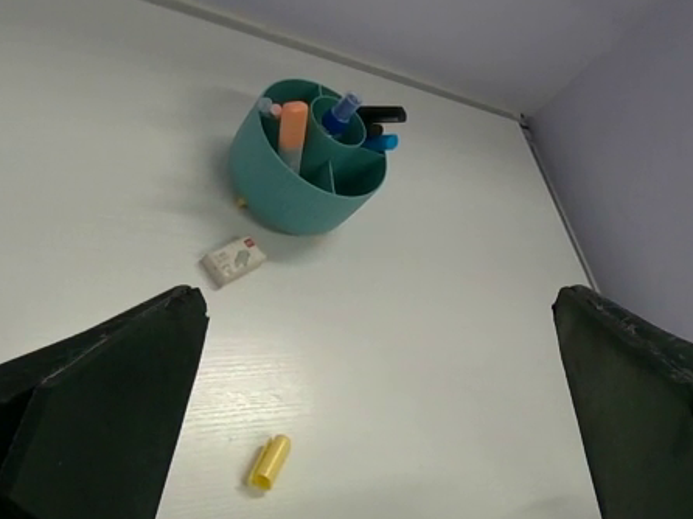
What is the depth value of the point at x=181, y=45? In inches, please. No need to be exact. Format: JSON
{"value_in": 27}
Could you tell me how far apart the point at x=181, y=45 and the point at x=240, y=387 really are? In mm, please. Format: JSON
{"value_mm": 397}
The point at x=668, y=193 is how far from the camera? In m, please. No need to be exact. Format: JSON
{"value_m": 0.88}
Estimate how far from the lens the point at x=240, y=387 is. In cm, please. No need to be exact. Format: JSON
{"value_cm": 53}
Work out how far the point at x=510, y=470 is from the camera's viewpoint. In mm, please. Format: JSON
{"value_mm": 643}
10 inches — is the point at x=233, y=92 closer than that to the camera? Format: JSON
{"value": false}
